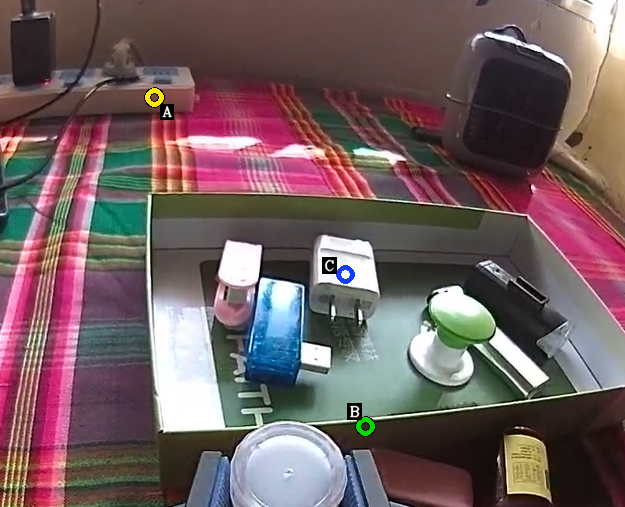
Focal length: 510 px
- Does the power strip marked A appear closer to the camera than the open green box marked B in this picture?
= no
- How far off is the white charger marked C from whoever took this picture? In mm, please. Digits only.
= 249
